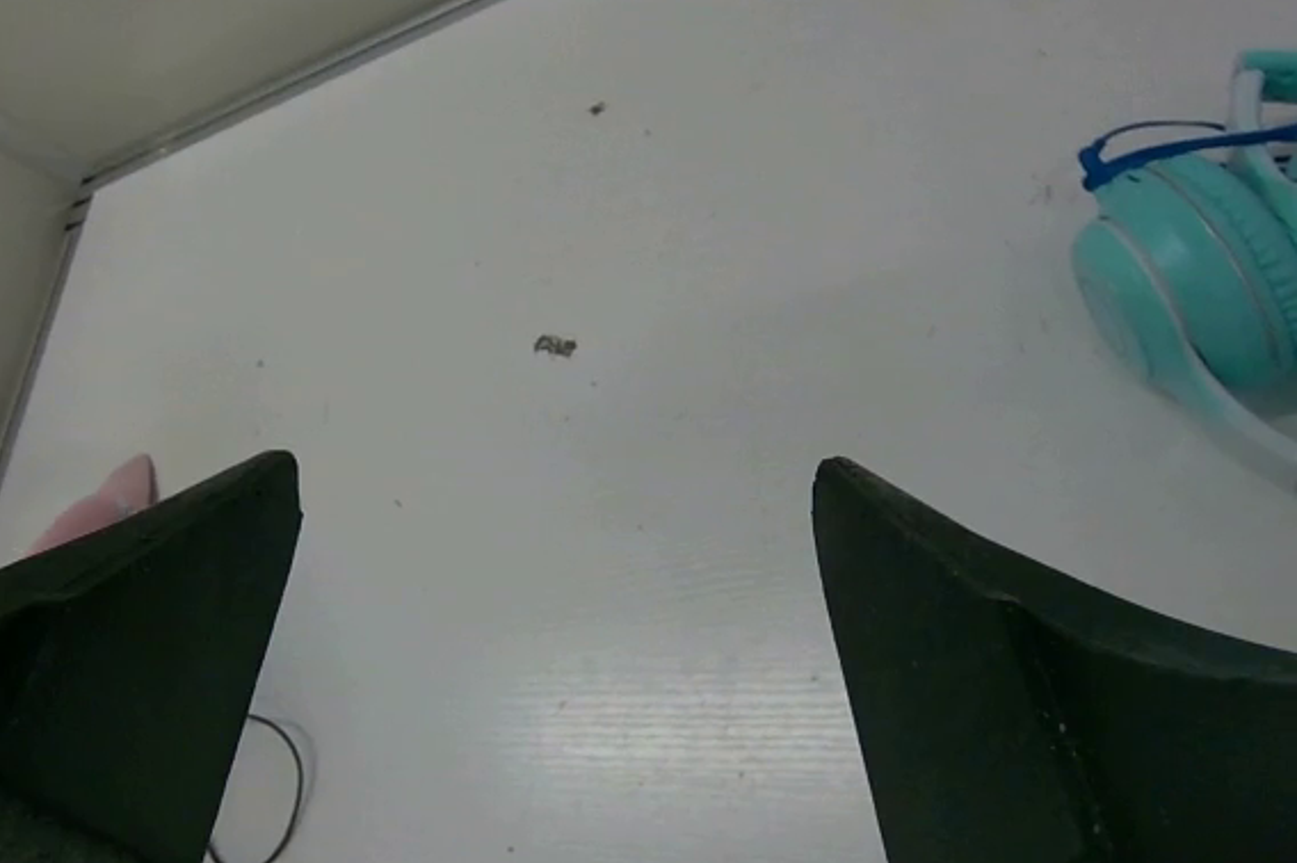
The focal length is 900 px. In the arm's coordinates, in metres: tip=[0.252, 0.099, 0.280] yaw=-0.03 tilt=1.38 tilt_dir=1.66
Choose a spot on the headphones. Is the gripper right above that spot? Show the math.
Headphones: pixel (1188, 254)
Going straight down, the gripper lands at: (918, 682)
Gap right in the image ≈ 0.123 m
Gap up in the image ≈ 0.120 m
Image right, in the arm's axes = (cos(yaw), sin(yaw)) = (cos(-0.03), sin(-0.03)) = (1.000, -0.030)
Image up, in the arm's axes = (-sin(yaw), cos(yaw)) = (0.030, 1.000)
Move = gap right × image right + gap up × image up = 0.123 × (1.000, -0.030) + 0.120 × (0.030, 1.000) = (0.127, 0.116) m
Target = tip + move = (0.252, 0.099) + (0.127, 0.116) = (0.379, 0.215) m
Length of the move = √(0.127² + 0.116²) = 0.172 m
Lined up (within 0.02 m)? 0.172 ≥ 0.02, so no
